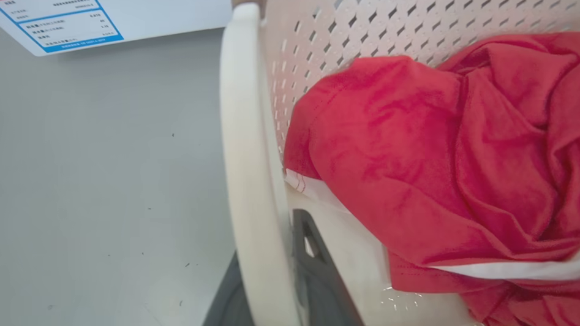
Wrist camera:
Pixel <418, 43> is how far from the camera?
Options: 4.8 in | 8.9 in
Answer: 8.9 in
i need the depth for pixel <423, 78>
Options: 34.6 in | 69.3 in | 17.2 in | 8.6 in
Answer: 8.6 in
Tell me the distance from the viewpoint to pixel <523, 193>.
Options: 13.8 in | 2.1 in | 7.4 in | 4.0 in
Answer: 7.4 in
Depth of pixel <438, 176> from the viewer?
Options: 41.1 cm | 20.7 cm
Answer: 20.7 cm
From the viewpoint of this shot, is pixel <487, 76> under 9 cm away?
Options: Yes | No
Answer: No
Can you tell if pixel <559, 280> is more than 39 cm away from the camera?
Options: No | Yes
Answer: No
